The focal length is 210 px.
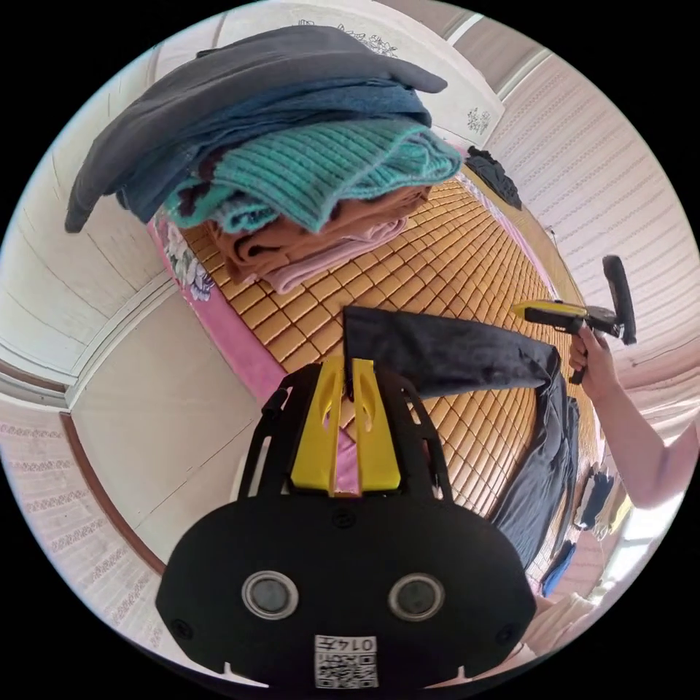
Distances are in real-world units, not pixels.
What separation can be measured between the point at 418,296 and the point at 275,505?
0.293 m

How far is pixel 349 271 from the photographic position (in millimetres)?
254

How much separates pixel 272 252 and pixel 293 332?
9.0 centimetres

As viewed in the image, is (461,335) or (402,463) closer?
(402,463)

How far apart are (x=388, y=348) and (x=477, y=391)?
163mm

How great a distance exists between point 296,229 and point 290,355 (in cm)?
12.2

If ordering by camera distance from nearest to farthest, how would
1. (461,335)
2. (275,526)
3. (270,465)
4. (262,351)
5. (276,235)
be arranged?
(275,526) < (270,465) < (276,235) < (262,351) < (461,335)

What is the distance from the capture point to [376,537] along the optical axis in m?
0.041

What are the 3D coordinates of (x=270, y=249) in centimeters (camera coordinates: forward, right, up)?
(14.1, -6.4, 8.5)

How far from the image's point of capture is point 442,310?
0.290 meters

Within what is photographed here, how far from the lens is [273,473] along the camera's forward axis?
0.060 meters

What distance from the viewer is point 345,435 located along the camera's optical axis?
0.677 ft

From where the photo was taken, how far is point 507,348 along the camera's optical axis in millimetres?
305

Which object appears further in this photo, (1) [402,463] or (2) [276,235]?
(2) [276,235]

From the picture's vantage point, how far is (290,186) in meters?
0.098

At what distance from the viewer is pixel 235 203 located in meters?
0.102

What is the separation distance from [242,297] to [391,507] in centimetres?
23.4

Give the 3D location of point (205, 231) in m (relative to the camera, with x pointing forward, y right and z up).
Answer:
(0.206, -0.201, 0.173)

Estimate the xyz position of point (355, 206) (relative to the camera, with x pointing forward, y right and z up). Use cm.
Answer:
(15.5, 0.3, 13.5)

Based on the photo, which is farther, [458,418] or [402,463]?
[458,418]

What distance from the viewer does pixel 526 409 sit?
12.35 inches

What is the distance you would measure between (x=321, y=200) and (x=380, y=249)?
7.99 inches

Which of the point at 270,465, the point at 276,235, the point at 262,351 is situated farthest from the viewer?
the point at 262,351
